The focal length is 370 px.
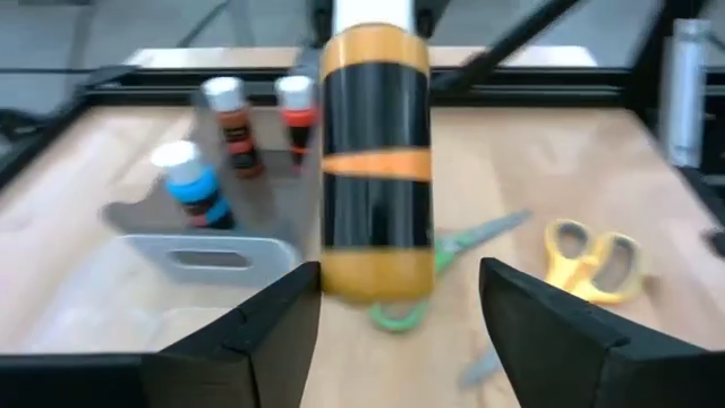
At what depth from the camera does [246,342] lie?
6.1 cm

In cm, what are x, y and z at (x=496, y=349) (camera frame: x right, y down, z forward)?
(3.5, 3.7, 9.6)

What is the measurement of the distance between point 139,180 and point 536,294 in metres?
0.39

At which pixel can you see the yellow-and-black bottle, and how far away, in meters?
(374, 170), 0.099 meters

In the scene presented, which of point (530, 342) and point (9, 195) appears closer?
point (530, 342)

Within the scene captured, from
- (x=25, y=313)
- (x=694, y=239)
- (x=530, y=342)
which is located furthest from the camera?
(x=694, y=239)

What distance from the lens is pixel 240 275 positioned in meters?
0.29

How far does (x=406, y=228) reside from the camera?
0.10m

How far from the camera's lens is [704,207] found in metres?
0.33

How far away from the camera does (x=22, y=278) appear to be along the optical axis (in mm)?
294

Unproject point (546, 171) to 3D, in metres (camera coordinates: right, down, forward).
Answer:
(0.178, -0.036, 0.359)

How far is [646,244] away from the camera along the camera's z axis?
0.995ft

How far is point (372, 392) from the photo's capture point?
0.24 meters

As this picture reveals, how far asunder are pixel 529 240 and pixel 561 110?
0.20m

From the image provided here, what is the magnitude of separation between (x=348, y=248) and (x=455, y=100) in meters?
0.38

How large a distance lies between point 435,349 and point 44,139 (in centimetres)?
46.5

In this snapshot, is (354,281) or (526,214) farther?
(526,214)

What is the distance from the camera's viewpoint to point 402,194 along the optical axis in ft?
0.33
